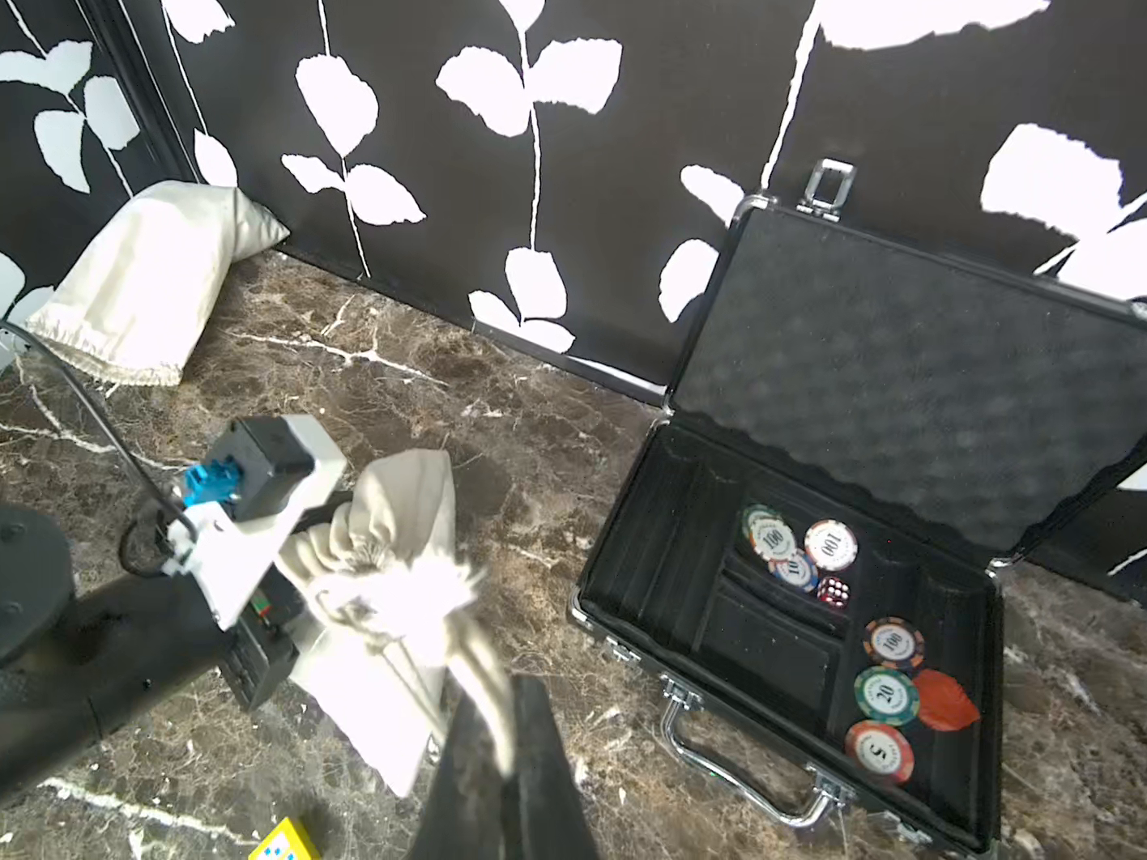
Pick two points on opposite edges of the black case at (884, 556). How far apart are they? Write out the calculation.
True size ≈ 37.4 cm
Edges: (772, 815), (1008, 274)
Size in the image = √((1008 - 772)² + (815 - 274)²) = 590 px
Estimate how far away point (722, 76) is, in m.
0.389
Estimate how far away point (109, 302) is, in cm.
59.7
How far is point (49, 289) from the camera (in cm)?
67.7
